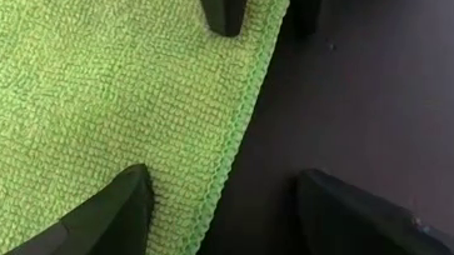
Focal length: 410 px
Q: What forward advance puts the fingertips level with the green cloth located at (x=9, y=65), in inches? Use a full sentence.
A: For the fingertips to be even with the green cloth located at (x=9, y=65), the arm must advance 0.9 in.
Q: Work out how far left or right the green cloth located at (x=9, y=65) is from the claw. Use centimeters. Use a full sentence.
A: For the fingers to line up with the green cloth located at (x=9, y=65), the hand should shift 6.4 cm to the left.
